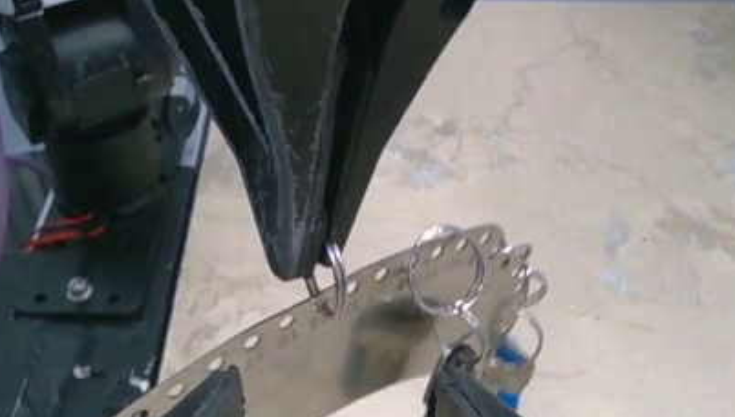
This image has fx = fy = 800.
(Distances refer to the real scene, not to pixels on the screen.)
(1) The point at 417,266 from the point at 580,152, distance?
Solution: 37.1 cm
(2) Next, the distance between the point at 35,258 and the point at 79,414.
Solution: 10.9 cm
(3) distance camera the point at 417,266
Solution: 19.8 cm
